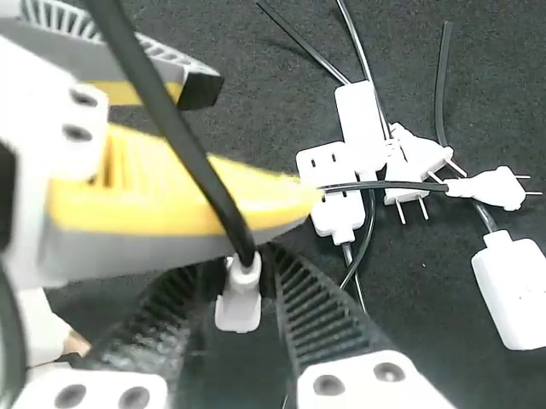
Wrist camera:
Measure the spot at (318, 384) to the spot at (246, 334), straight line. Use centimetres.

13.9 cm

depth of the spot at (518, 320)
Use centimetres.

17.8 cm

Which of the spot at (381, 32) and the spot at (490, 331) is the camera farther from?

The spot at (381, 32)

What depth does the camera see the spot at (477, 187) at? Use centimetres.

20.9 cm

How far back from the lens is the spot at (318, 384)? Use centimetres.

7.6 cm

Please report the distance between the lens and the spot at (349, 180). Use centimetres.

21.5 cm

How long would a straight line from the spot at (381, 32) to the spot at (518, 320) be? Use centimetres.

19.9 cm

